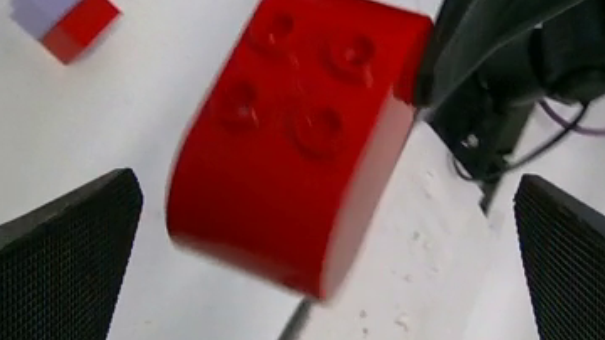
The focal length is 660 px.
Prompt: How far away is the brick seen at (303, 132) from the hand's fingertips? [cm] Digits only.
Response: 3.8

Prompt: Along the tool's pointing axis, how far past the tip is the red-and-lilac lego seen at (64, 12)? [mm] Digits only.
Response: 166

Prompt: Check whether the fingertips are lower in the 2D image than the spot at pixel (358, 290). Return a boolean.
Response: False

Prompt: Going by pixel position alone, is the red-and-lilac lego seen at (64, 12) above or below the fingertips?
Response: Above

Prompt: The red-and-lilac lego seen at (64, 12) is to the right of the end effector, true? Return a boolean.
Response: False

